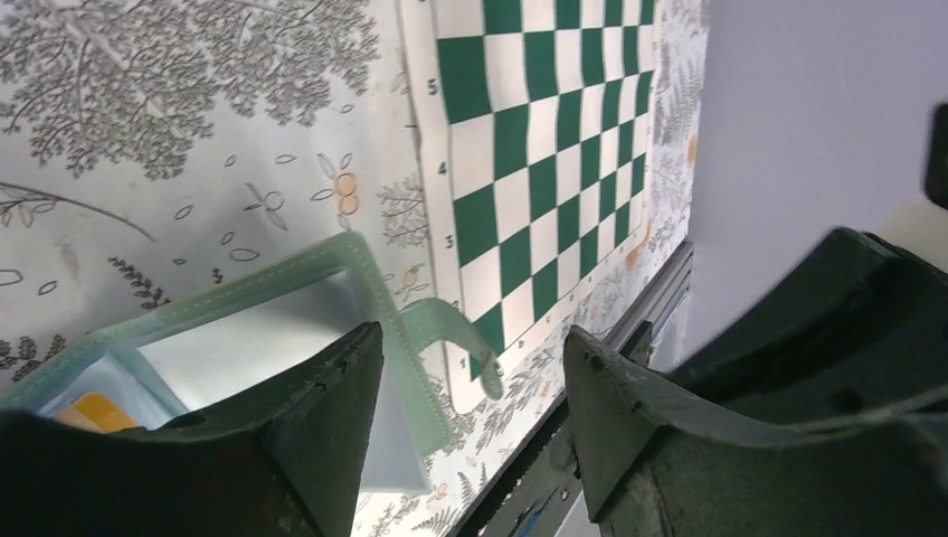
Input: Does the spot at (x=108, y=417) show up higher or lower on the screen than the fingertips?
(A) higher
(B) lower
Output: B
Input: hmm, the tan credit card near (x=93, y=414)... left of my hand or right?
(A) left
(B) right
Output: A
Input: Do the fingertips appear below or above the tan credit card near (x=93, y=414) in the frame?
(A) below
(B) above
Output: B
